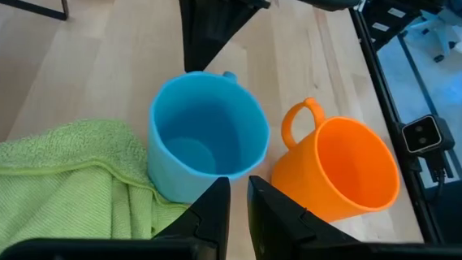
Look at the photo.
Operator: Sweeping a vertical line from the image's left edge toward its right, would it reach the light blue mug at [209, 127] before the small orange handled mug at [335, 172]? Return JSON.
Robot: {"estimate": "yes"}
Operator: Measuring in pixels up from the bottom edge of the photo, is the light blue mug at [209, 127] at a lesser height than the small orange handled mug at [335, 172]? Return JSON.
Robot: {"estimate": "no"}
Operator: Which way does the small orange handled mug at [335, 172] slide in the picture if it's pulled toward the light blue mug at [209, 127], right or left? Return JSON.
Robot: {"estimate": "left"}
